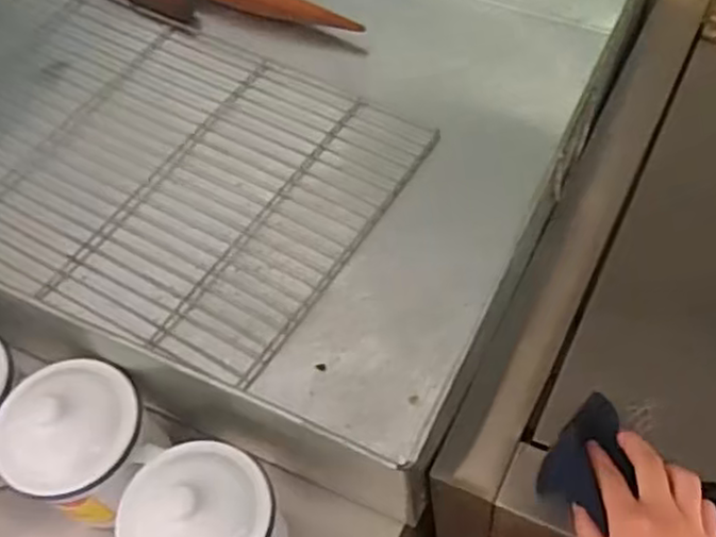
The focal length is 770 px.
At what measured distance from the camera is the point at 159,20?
0.989 m

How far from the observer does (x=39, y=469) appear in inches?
21.73

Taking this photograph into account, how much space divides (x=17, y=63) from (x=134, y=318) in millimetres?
432

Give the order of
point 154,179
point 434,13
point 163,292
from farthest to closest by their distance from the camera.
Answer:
point 434,13, point 154,179, point 163,292

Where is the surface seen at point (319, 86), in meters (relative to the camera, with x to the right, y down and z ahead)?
(-0.042, -0.206, 0.896)

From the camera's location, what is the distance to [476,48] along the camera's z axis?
36.48 inches

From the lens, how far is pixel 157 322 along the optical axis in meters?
0.742

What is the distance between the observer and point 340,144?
0.842m

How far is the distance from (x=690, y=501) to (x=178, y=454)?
0.344 m

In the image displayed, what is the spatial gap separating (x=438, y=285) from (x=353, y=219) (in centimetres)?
12.0

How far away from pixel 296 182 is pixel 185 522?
0.401 meters

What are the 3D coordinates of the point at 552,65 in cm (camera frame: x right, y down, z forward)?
(22.5, -23.5, 88.8)

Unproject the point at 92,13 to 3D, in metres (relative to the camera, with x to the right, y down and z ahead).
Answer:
(-0.332, -0.320, 1.018)

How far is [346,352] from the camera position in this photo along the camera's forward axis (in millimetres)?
705

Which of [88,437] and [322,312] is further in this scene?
[322,312]

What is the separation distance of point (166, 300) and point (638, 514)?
482mm

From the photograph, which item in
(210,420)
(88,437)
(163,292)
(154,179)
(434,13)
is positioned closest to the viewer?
(88,437)

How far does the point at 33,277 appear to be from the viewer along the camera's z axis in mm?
780

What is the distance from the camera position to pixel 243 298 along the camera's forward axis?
75.3 cm

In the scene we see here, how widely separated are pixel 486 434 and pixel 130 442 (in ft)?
0.980

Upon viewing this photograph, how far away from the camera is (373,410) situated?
26.17 inches

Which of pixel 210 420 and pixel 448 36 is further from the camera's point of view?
pixel 448 36

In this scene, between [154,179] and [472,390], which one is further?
[154,179]
